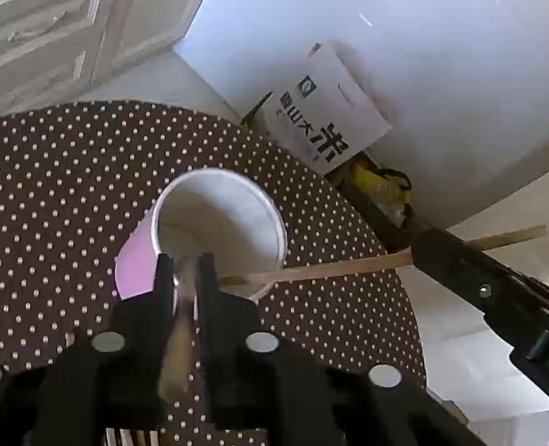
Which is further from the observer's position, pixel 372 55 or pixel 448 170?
pixel 448 170

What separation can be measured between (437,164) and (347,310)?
32.13 inches

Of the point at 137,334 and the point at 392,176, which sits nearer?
the point at 137,334

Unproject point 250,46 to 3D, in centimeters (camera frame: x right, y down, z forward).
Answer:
(-5.8, -53.2, 112.5)

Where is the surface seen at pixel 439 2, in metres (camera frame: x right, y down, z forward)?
(0.416, -0.482, 0.773)

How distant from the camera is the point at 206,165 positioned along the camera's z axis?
1.161ft

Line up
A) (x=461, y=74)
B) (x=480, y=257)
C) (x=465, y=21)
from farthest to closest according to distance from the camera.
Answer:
(x=461, y=74)
(x=465, y=21)
(x=480, y=257)

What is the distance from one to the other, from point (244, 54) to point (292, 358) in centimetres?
121.1

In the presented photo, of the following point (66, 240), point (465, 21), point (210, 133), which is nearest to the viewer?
point (66, 240)

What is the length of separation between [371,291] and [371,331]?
4.2cm

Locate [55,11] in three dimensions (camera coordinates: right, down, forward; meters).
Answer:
(-0.416, -0.414, 0.611)

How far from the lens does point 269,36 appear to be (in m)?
1.068

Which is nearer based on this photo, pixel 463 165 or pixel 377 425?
pixel 377 425

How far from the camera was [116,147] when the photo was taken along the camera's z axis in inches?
12.27

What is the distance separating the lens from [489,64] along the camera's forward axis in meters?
0.805

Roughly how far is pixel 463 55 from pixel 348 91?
31.3 centimetres

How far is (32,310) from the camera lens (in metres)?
0.235

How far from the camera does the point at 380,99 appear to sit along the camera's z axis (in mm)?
1023

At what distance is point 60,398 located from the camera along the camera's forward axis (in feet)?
0.195

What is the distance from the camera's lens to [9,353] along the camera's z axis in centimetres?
21.6

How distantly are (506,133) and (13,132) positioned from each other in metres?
1.039

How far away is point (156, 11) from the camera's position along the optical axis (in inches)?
36.72

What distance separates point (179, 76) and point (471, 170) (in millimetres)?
984
